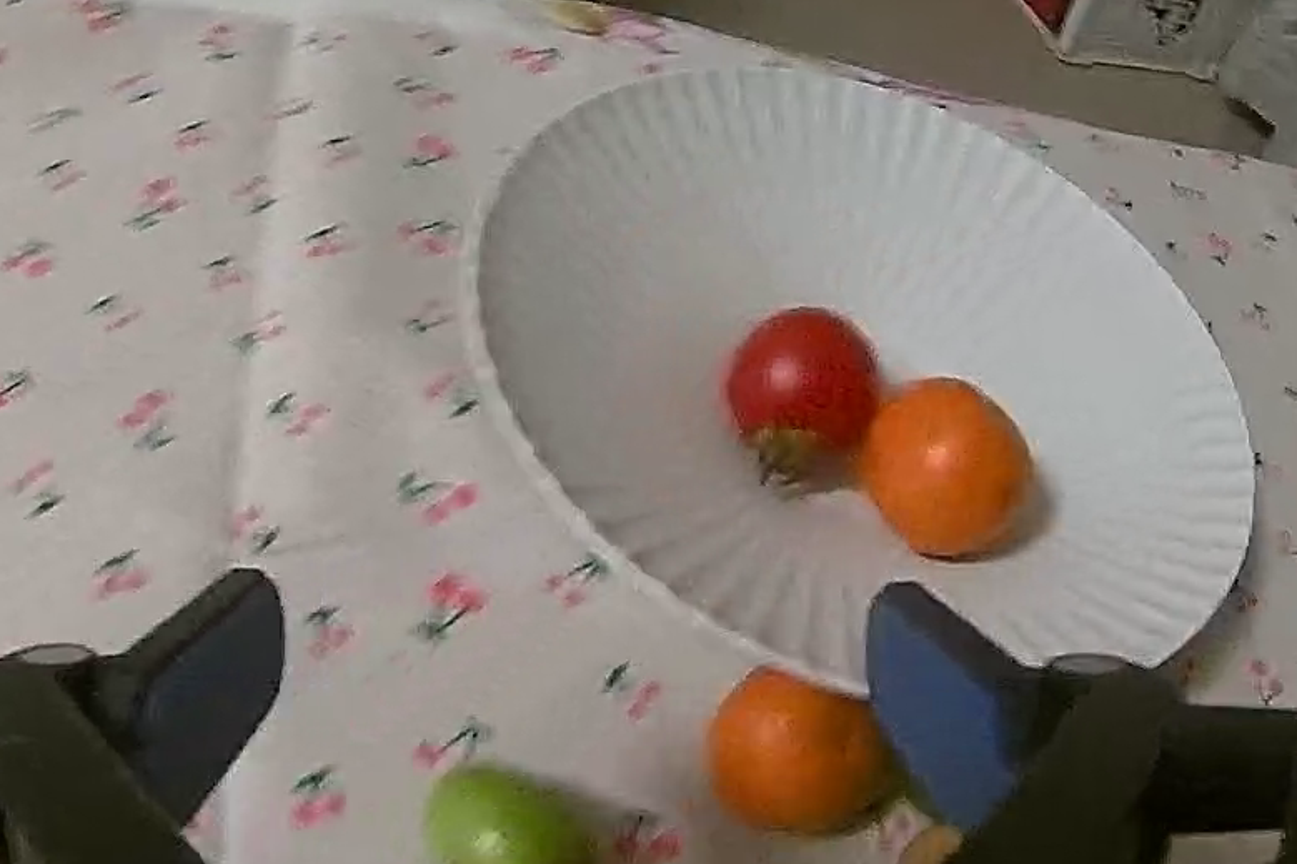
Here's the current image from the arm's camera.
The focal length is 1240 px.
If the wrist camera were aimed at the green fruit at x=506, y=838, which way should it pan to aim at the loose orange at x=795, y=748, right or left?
right
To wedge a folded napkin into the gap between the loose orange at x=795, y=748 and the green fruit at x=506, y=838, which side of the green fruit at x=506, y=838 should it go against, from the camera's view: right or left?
right
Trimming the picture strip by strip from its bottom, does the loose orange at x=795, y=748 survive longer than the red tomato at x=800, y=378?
no
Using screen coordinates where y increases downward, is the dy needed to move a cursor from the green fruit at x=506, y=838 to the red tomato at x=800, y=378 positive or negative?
negative
